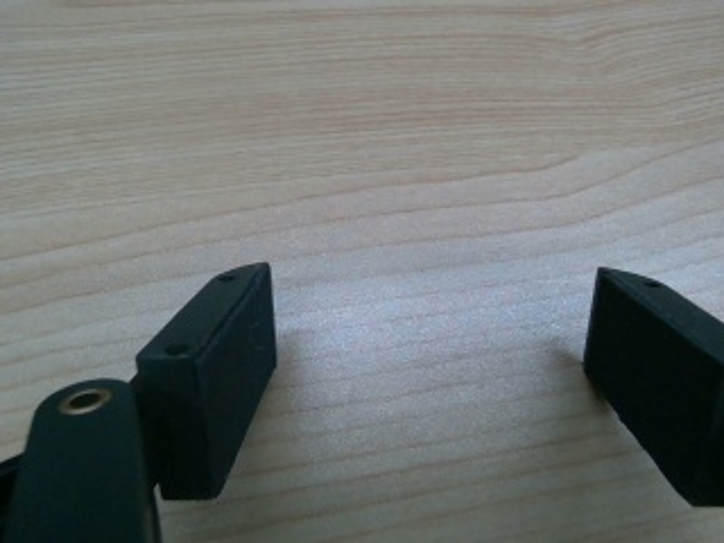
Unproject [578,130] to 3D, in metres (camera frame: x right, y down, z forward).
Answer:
(0.063, -0.041, 0.140)

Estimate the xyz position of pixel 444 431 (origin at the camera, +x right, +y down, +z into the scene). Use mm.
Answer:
(17, 33, 101)

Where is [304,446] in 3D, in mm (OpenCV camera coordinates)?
(-12, 36, 101)

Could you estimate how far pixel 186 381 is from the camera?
2.53 inches

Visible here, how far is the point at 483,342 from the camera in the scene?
0.360 ft

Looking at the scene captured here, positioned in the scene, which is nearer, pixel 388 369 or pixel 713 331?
pixel 713 331

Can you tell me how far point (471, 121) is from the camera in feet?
0.47

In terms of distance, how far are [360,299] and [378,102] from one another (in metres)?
0.07

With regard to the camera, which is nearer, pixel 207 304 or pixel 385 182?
pixel 207 304

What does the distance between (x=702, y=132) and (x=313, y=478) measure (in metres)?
0.14

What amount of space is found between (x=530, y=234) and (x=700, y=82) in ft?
0.28

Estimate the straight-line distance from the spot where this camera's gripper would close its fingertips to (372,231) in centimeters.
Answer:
2.5

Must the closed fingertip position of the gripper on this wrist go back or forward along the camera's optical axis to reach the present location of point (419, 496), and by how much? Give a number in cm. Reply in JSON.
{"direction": "back", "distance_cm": 1.8}

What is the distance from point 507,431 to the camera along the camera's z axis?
0.329 feet

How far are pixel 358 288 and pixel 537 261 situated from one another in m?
0.04

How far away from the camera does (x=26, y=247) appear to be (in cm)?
12.6

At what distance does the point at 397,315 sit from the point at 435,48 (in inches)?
3.75

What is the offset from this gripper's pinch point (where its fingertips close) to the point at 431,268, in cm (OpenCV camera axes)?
(0.2, -0.8, 0.7)

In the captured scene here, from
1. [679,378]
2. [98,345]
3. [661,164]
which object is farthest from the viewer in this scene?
[661,164]

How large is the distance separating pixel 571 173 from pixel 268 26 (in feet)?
0.36

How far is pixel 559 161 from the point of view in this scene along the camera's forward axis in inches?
5.29

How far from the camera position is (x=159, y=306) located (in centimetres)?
11.7

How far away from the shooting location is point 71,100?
0.15 metres

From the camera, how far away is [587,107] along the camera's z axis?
144 millimetres

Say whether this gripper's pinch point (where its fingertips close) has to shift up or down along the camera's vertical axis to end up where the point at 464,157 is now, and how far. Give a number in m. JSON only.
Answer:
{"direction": "up", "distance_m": 0.039}

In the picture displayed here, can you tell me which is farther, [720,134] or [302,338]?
[720,134]

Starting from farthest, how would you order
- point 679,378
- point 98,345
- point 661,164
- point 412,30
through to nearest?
point 412,30
point 661,164
point 98,345
point 679,378
